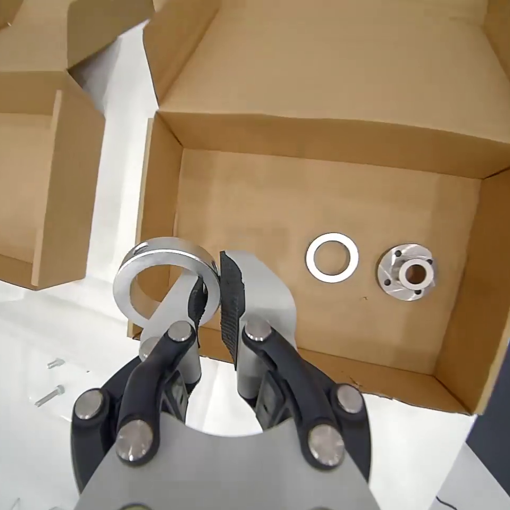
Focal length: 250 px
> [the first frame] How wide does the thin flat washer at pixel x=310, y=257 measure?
roughly 5cm
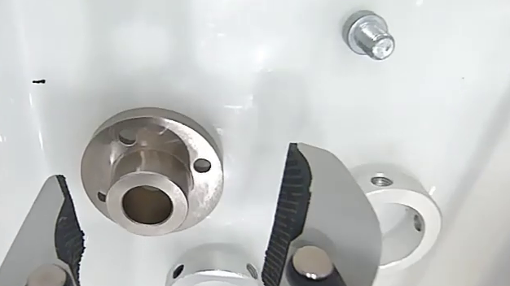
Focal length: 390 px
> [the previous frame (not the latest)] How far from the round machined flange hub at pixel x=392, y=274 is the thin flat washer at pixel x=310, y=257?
roughly 8cm
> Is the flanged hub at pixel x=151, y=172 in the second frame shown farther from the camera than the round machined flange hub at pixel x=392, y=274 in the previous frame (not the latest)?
no
